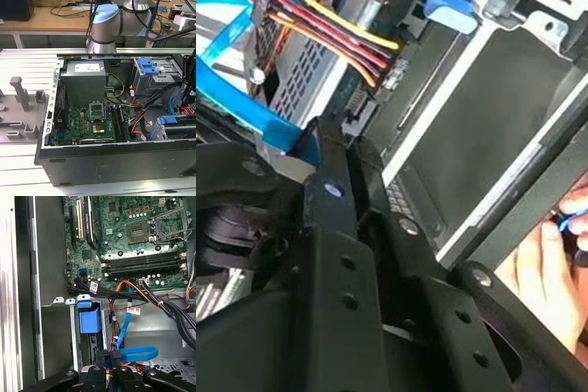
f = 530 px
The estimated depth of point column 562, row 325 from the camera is 54.2 cm.
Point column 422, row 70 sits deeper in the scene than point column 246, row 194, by 8.7 cm.
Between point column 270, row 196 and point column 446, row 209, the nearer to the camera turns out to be point column 270, row 196.
